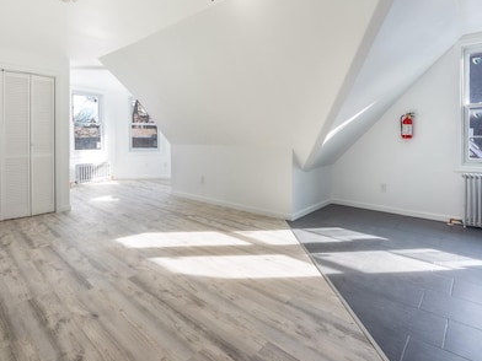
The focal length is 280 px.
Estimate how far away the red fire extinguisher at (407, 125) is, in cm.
422.3
